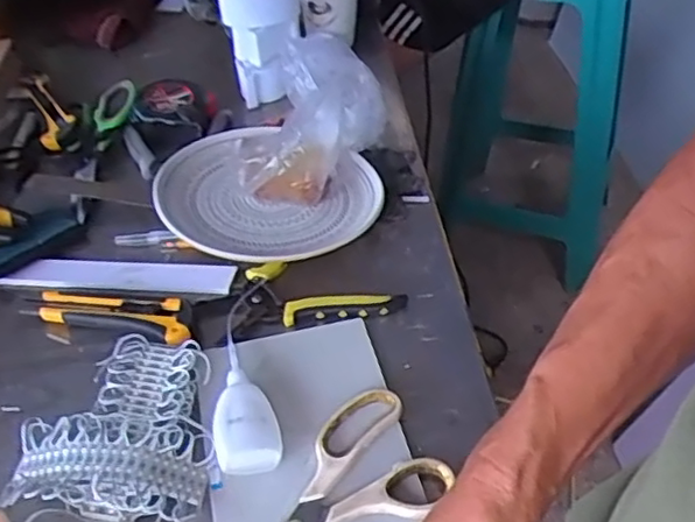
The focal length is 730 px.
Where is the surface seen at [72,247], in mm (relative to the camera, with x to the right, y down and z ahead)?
(-250, -12, 669)

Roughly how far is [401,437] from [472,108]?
4.216 feet

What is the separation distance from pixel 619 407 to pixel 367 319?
28.3cm

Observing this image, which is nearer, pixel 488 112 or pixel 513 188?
pixel 488 112

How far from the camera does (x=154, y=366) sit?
553 mm

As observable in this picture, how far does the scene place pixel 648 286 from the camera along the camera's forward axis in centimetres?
35.3

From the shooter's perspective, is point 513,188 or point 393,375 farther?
point 513,188

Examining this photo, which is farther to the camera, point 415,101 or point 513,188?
point 513,188

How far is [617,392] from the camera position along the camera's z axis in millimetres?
343

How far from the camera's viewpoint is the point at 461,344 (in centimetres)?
58.4

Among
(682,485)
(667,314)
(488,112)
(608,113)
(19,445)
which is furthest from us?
(488,112)

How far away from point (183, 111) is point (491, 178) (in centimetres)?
132.5

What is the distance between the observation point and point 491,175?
6.405ft

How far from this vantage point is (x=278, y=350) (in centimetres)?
59.0

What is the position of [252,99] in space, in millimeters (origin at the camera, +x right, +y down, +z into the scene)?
(-110, -186, 847)

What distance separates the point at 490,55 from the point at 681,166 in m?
1.25

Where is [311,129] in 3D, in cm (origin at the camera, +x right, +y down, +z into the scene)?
(-3.2, -11.6, 65.1)

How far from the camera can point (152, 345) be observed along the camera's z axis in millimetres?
567

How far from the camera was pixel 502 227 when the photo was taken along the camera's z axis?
1.61m

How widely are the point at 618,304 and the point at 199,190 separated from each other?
1.478 ft

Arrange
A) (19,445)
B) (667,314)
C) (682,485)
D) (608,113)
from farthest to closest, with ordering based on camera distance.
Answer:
1. (608,113)
2. (19,445)
3. (667,314)
4. (682,485)

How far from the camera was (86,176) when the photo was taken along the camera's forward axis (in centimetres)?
76.4

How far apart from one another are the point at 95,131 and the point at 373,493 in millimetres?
507
